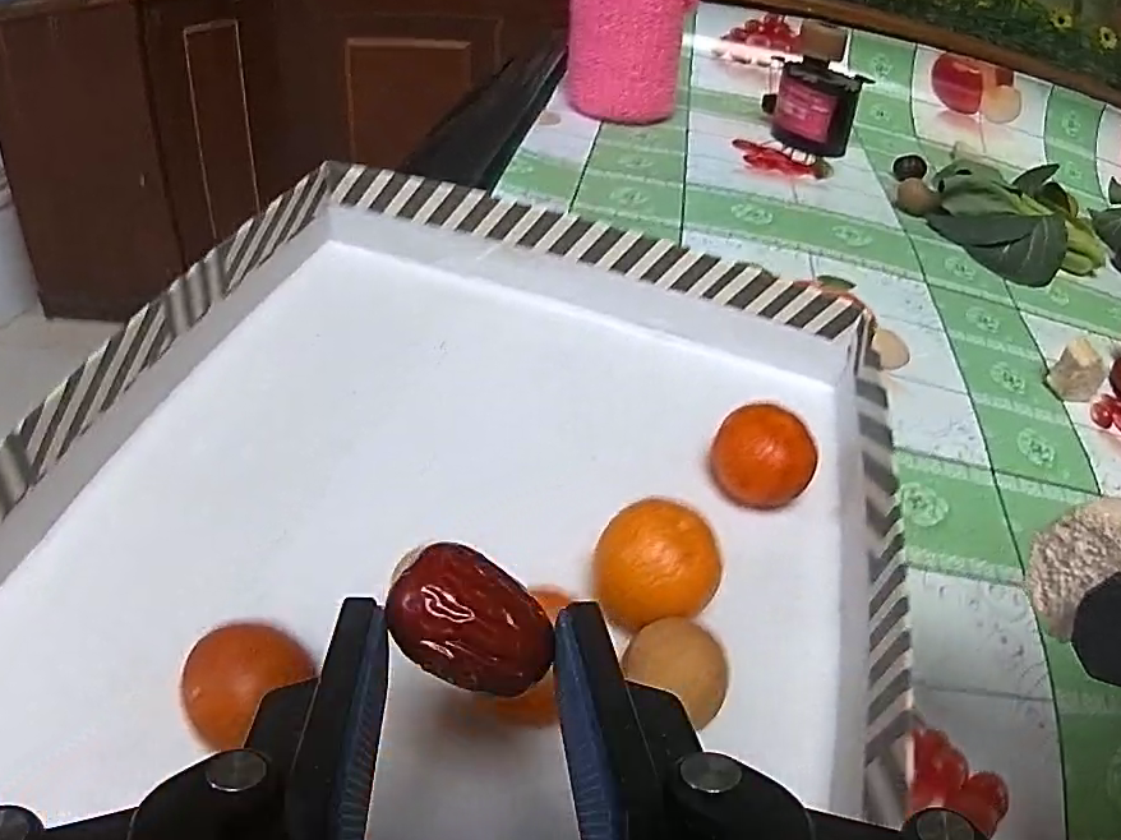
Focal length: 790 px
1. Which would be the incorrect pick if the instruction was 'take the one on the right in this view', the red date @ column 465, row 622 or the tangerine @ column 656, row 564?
The red date.
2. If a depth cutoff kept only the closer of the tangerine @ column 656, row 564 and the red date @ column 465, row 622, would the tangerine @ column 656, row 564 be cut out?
Yes.
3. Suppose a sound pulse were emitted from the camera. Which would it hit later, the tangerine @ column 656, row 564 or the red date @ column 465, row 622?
The tangerine.
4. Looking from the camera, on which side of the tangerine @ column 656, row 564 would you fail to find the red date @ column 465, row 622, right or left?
Right.
